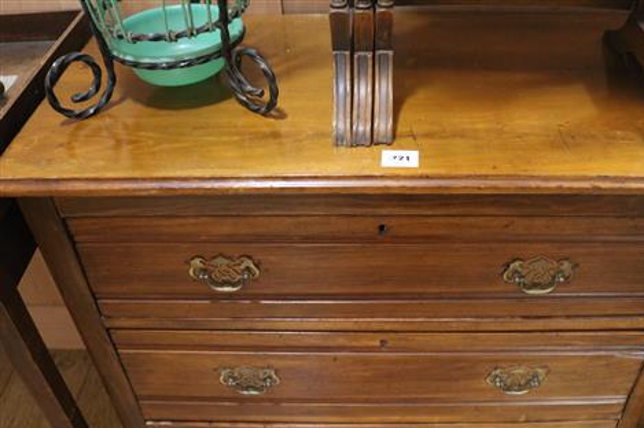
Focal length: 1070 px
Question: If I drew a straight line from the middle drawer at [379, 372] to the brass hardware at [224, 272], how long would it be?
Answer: 30cm

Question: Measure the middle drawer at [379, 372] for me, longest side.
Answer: 76cm

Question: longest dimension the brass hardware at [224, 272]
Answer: 9cm

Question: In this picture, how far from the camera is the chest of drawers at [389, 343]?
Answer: 155cm

